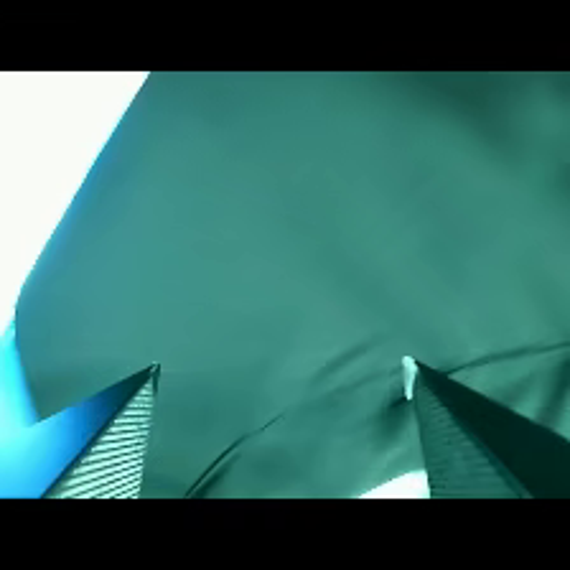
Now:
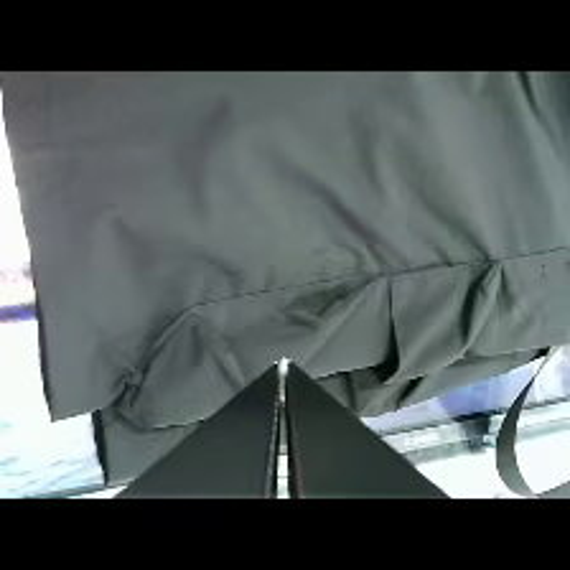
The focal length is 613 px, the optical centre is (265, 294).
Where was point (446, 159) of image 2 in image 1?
out of view
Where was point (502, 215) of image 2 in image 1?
out of view
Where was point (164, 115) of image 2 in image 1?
[315, 135]
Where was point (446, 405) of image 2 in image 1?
out of view
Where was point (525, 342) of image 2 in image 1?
out of view
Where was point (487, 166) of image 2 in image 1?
out of view
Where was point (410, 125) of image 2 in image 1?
out of view
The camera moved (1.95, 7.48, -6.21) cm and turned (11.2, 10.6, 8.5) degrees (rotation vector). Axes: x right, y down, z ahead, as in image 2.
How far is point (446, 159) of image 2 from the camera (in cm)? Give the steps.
In image 1: out of view, so can't triangulate
Depth by eye ≈ 37.2 cm
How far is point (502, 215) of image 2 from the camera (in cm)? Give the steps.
In image 1: out of view, so can't triangulate
Depth by eye ≈ 39.4 cm
